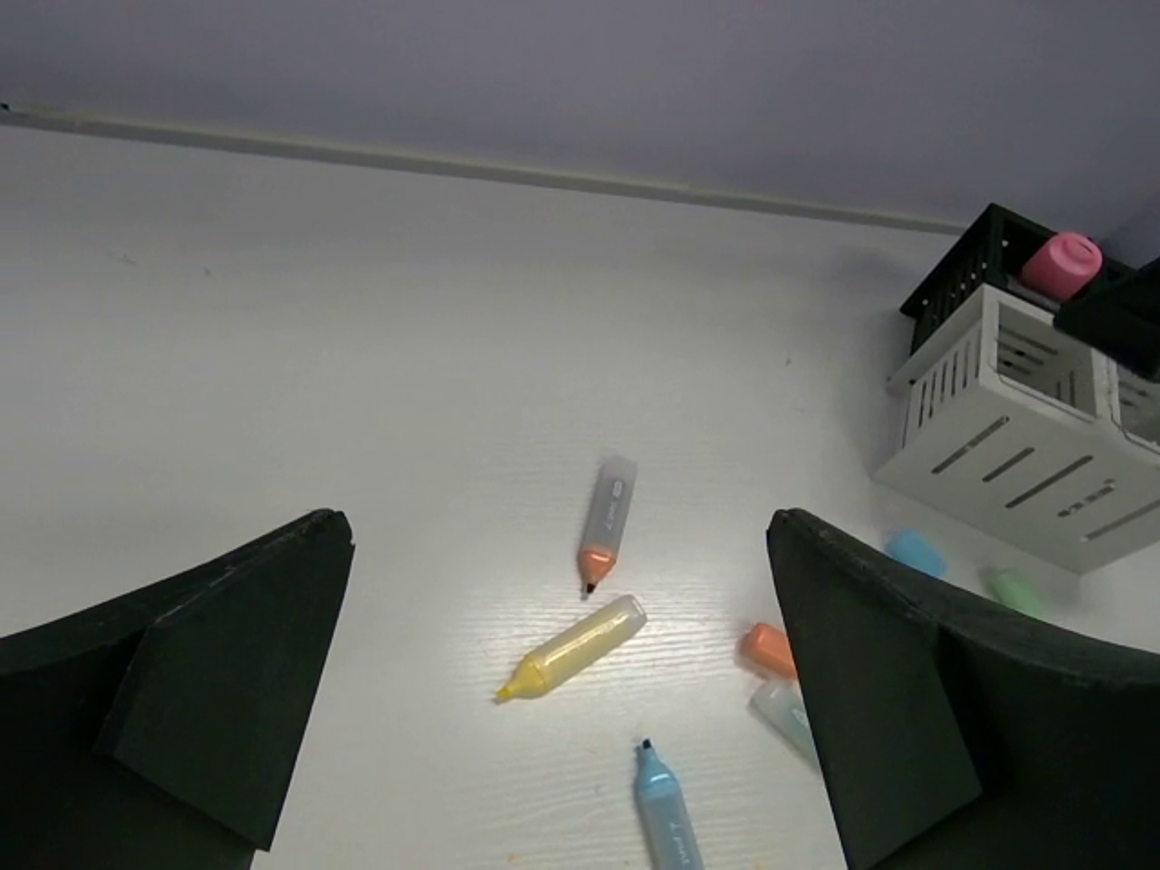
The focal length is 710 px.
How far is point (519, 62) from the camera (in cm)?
60.2
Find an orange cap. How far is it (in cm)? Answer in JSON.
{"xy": [767, 644], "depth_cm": 44.4}
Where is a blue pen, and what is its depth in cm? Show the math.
Location: (658, 789)
Endpoints: (641, 814), (683, 801)
Span in the image = sqrt((683 - 641)**2 + (814 - 801)**2) = 44 px
Real span ~ 2.4 cm
Depth = focal length * real span / span in the image = 710 * 2.4 / 44 = 38.7 cm
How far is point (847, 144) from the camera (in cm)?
71.6
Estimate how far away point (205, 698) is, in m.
0.096
